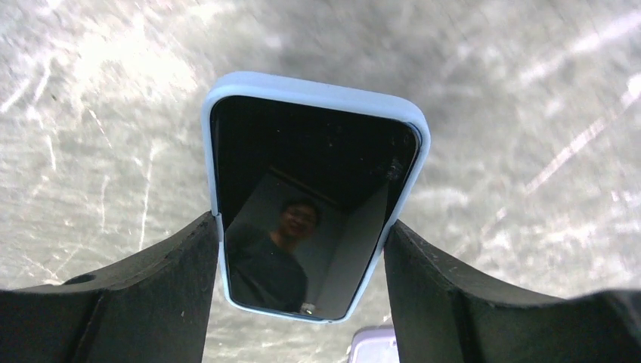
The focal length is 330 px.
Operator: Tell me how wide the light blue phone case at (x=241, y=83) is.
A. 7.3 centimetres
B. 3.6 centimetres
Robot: A
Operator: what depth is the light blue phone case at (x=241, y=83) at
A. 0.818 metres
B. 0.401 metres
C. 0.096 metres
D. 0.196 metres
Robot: C
